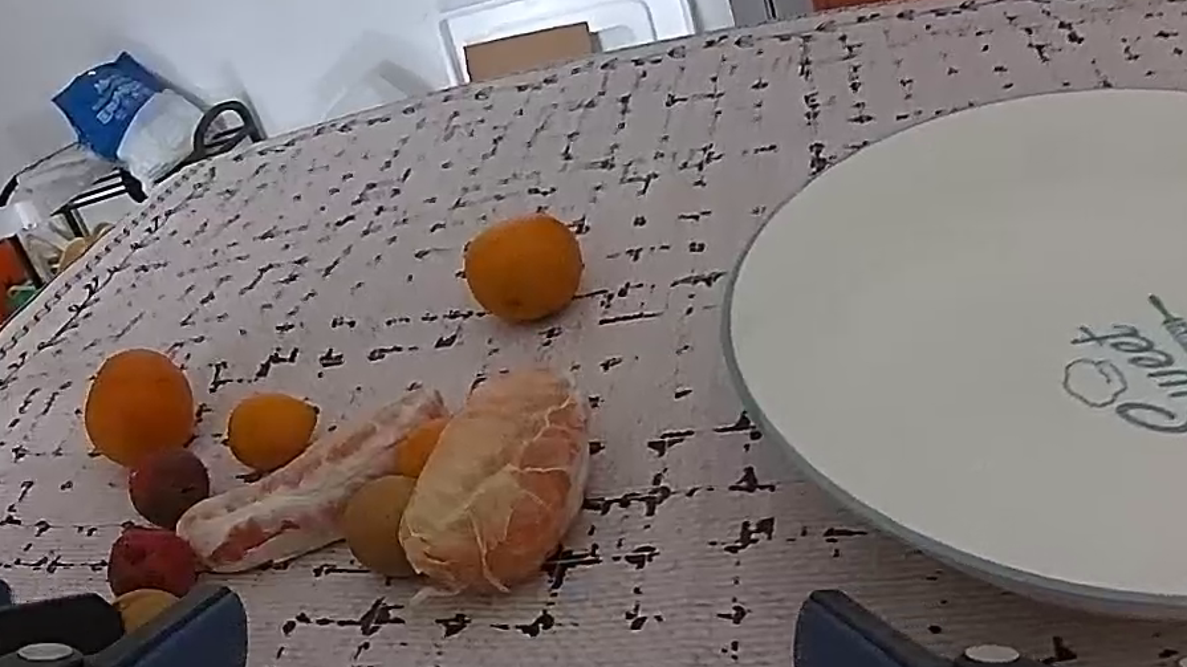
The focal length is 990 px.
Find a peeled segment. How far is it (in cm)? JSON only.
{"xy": [499, 495], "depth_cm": 22.4}
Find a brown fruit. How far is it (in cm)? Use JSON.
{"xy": [373, 513], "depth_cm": 23.7}
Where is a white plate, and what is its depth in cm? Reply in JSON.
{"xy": [1118, 352], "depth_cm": 21.6}
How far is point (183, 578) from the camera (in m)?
0.256
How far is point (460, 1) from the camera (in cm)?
176.7
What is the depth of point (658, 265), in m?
0.331
